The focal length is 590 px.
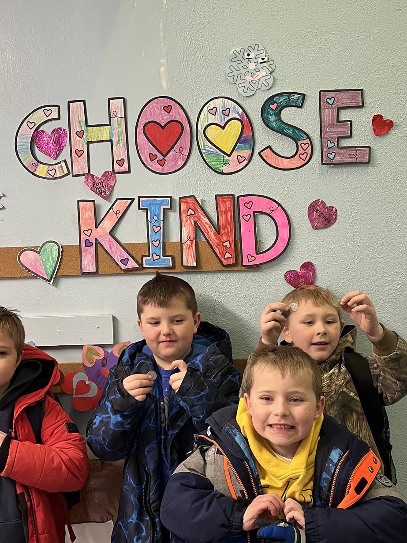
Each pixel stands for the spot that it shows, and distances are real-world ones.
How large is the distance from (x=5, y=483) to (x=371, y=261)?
1.23m

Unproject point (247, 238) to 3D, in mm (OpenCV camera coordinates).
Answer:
(133, -98, 1794)

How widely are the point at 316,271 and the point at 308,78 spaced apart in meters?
0.57

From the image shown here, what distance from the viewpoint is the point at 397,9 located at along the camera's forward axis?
179 cm

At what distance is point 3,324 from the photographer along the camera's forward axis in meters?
1.55

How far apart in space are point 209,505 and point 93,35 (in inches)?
54.4

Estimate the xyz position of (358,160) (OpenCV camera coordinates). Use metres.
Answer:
(0.46, -0.33, 1.79)

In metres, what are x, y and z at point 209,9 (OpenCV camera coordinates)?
(0.02, -0.77, 1.79)

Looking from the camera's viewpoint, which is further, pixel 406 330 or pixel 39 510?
pixel 406 330

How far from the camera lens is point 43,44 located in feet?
5.93

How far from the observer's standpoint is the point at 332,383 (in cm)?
153

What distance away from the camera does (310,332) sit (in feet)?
5.12

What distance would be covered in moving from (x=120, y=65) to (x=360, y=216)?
851mm

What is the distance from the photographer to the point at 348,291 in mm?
1810

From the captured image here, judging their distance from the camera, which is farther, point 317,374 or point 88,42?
point 88,42

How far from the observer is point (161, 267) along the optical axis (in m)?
1.80

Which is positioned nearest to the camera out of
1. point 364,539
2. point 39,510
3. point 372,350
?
point 364,539

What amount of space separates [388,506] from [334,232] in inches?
33.9

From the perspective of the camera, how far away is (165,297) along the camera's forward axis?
5.23 feet

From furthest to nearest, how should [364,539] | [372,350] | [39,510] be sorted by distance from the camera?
[372,350], [39,510], [364,539]

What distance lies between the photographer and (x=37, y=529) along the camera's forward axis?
1.49m

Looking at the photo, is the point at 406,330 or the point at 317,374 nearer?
the point at 317,374

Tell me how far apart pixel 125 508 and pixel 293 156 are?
113 cm
